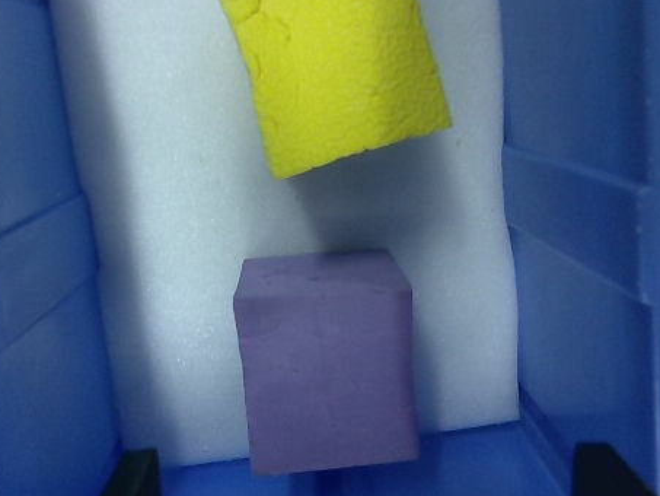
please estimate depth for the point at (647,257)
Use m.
0.175
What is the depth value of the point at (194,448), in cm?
28.9
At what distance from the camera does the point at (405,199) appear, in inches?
10.7
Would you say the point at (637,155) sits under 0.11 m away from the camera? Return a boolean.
false
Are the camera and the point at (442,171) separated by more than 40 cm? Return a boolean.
false
